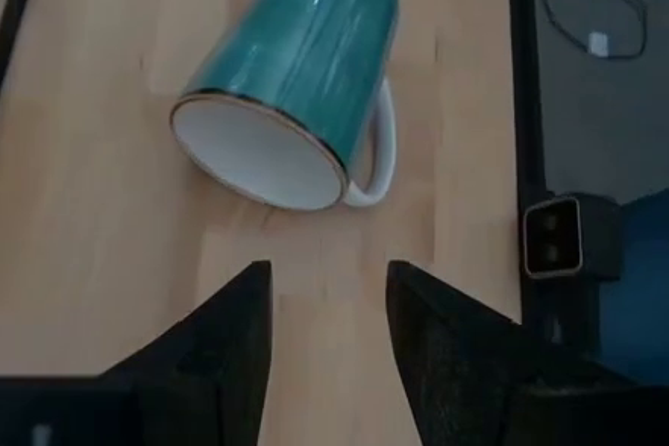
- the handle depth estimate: 29 cm
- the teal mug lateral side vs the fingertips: Left
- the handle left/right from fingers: Right: 3 cm
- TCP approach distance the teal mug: 12 cm
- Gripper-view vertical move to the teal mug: Up
